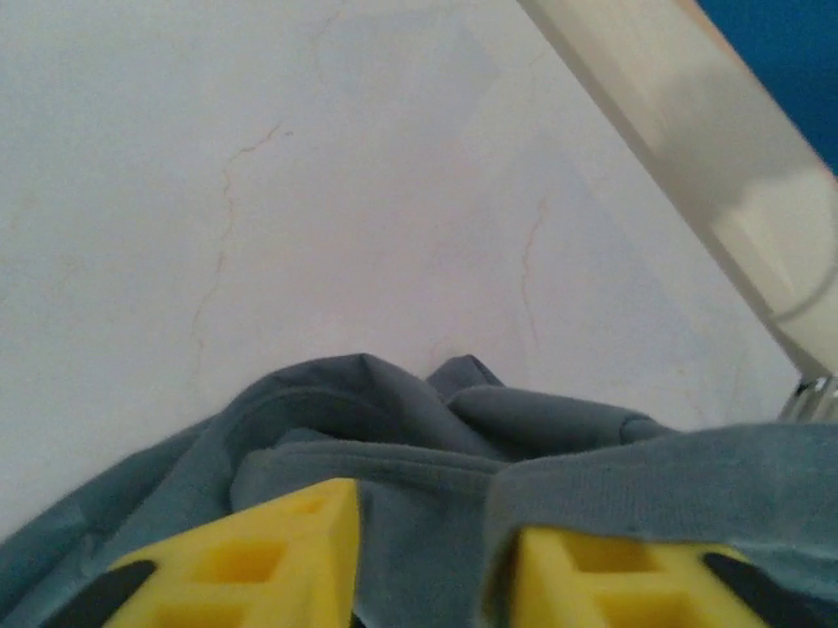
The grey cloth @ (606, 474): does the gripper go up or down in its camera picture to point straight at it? Up
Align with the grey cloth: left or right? Right
